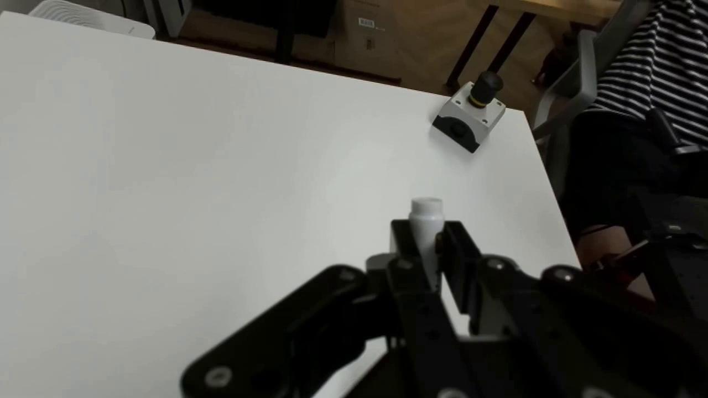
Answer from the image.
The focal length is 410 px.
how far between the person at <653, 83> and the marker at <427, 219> 116.5 cm or so.
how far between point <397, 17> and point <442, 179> 185.7 cm or so.
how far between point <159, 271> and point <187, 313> 5.3 cm or so.
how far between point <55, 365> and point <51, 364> 0.3 cm or so.
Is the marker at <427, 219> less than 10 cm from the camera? No
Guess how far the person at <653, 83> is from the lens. I'd estimate 102.6 cm.
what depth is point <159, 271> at It's about 40.7 cm away.
